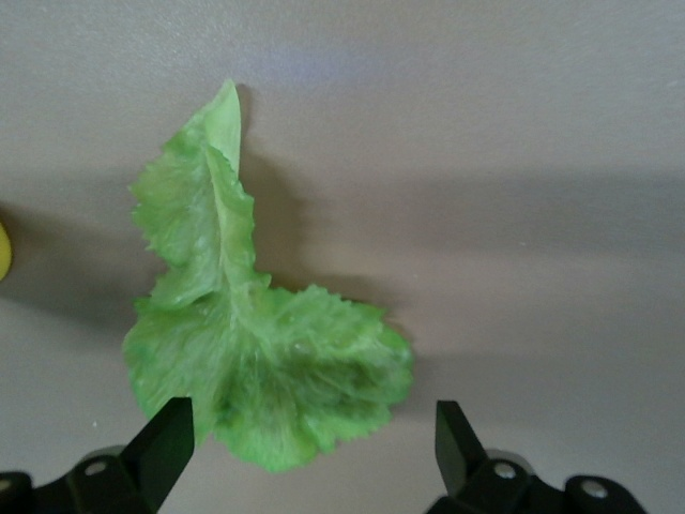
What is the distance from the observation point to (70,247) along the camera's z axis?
0.599ft

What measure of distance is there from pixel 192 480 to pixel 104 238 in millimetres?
137

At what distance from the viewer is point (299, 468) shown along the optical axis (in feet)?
0.695

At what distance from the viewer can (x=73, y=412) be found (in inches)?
8.42

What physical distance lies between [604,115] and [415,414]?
5.75 inches

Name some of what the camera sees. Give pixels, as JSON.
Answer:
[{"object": "green lettuce leaf", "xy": [253, 343]}]

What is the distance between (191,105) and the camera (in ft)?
0.519

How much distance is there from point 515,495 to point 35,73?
214mm

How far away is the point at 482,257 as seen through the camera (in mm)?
167

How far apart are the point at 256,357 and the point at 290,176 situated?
0.259 ft

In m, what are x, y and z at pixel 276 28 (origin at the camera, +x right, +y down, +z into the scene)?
(-0.024, -0.082, 0.147)

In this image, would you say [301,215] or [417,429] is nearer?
[301,215]

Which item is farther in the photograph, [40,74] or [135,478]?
[40,74]

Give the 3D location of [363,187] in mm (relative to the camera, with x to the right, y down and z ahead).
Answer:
(7, -28, 162)

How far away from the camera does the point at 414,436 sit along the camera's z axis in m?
0.198

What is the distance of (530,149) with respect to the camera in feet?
0.499

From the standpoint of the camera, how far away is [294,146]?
15.9 centimetres

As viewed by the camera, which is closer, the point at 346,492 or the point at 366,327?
the point at 366,327
